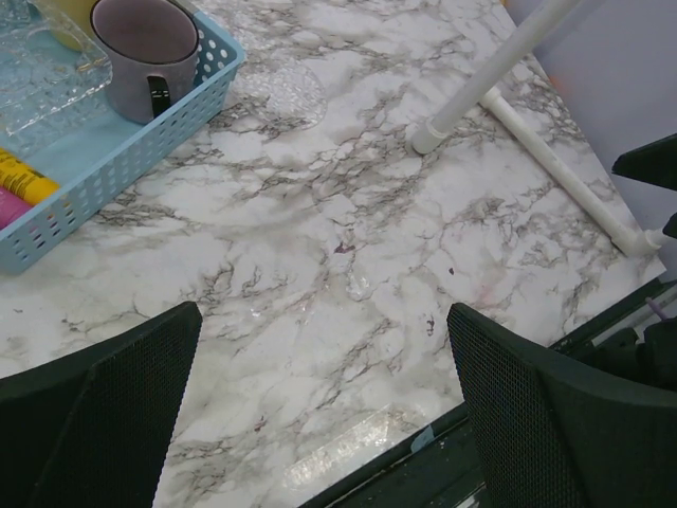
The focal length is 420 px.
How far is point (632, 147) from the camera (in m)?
0.738
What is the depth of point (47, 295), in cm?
33.9
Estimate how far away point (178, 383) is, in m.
0.131
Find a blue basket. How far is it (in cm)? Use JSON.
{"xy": [109, 169], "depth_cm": 33.1}
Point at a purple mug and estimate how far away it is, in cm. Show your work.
Pixel: (149, 37)
Edge pixels: (111, 61), (196, 61)
Apparent size = 196 - 111 = 85 px
Real size ~ 7.0 cm
Distance = focal length * real size / apparent size = 420 * 7.0 / 85 = 34.6 cm
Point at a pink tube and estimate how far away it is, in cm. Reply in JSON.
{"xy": [13, 206], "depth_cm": 31.8}
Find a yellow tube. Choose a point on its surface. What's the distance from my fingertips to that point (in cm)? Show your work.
Where the fingertips would meet: pixel (323, 311), depth ~ 14.9 cm
Yellow tube: pixel (19, 179), depth ~ 33.4 cm
Forward = object depth - fingertip depth = 33.4 - 14.9 = 18.5 cm
Right of the fingertips ~ -25.6 cm
Down from the fingertips ~ -8.4 cm
Straight-line distance = sqrt(forward**2 + right**2 + down**2) = sqrt(18.5**2 + (-25.6)**2 + (-8.4)**2) = 32.7 cm
